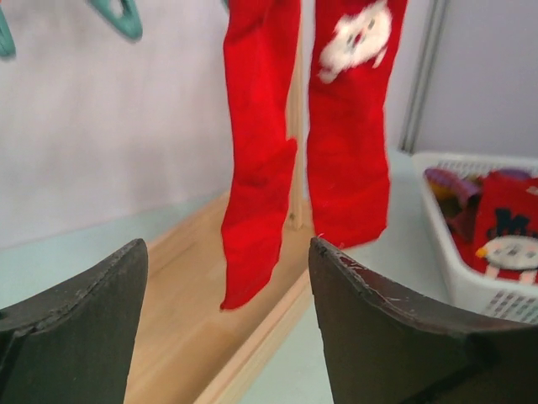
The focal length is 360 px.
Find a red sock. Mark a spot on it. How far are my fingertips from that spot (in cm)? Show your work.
Where the fingertips would meet: pixel (228, 246), depth ≈ 14.9 cm
Red sock: pixel (347, 166), depth ≈ 30.8 cm
Forward = object depth − fingertip depth = 30.8 − 14.9 = 15.9 cm
Right of the fingertips ≈ 10.0 cm
Down from the fingertips ≈ -4.9 cm
Total distance = √(forward² + right² + down²) = √(15.9² + 10.0² + (-4.9)²) = 19.4 cm
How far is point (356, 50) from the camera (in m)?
0.257
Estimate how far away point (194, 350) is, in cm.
44.0
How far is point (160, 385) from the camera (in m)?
0.404
